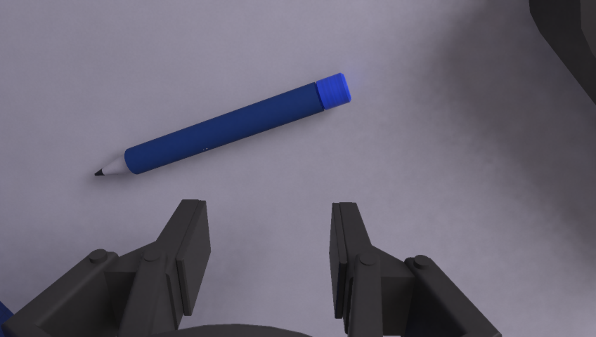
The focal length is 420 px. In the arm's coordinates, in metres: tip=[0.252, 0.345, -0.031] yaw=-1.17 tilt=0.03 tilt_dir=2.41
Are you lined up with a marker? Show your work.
Marker: pixel (232, 126)
Where the gripper would land: (278, 173)
Offset right in the image ~ -0.017 m
Offset up in the image ~ 0.027 m
Image right, in the arm's axes = (cos(yaw), sin(yaw)) = (cos(-1.17), sin(-1.17)) = (0.390, -0.921)
Image up, in the arm's axes = (-sin(yaw), cos(yaw)) = (0.921, 0.390)
Move = offset right * image right + offset up * image up = -0.017 * (0.390, -0.921) + 0.027 * (0.921, 0.390) = (0.018, 0.026) m
Target = tip + move = (0.252, 0.345) + (0.018, 0.026) = (0.270, 0.371) m
Distance to move = sqrt(0.018**2 + 0.026**2) = 0.032 m
Lined up (within 0.02 m)? 0.032 >= 0.02, so no
